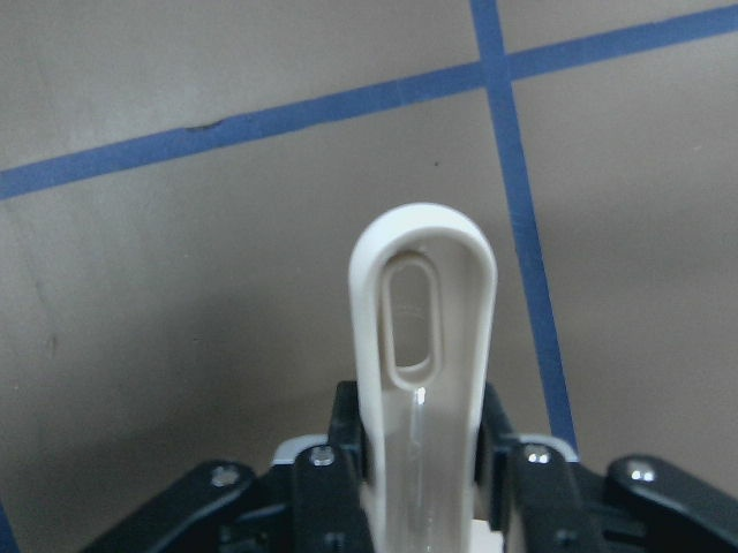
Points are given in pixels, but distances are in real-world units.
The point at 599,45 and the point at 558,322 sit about 10.8 centimetres from each other.
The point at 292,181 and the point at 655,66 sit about 14.6 centimetres from each other.
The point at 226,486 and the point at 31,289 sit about 15.3 centimetres from each other.
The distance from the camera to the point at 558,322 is 22.0 centimetres.
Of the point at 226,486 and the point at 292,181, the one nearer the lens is the point at 226,486.
